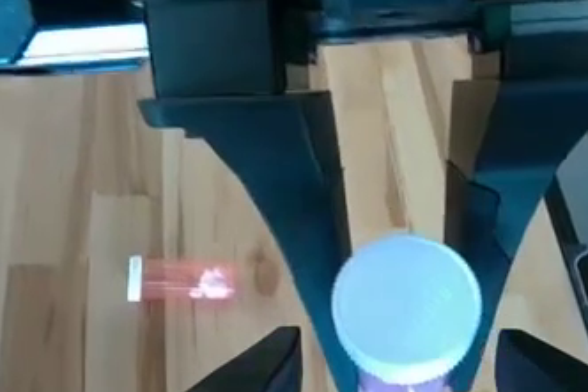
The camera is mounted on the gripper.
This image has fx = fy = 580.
image from the wrist: is it up or down to get on the white cap seen at x=408, y=288
Answer:
Up.
